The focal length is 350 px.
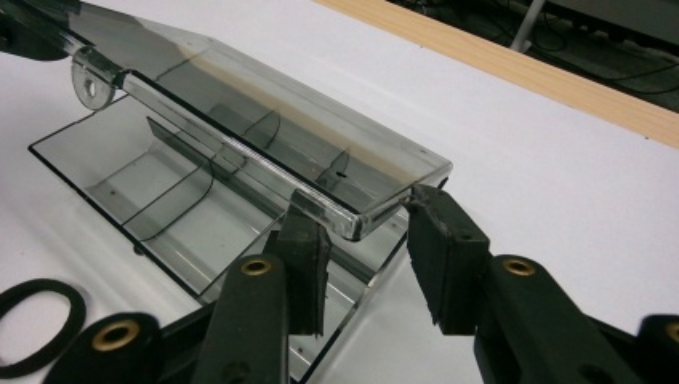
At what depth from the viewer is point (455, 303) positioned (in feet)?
0.238

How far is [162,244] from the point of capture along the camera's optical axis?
199 millimetres

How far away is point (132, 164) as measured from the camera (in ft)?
0.762

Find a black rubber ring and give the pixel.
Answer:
(37, 325)

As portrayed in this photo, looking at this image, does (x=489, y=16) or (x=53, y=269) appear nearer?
(x=53, y=269)

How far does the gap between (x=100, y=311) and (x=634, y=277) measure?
11.68 inches

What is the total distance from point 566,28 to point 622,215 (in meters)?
1.869

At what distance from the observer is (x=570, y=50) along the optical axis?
60.69 inches

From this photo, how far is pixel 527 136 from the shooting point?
27.0 centimetres

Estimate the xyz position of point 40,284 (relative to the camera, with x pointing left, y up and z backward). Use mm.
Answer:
(153, -48, -177)

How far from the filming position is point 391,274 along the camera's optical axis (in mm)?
196

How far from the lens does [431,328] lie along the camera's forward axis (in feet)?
0.588

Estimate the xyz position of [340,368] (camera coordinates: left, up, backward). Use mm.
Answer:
(-1, -85, -166)

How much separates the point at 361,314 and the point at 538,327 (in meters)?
0.138

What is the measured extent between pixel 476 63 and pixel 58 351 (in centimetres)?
40.4

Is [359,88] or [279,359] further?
[359,88]

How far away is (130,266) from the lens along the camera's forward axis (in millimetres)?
190

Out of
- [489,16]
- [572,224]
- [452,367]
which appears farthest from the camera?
[489,16]
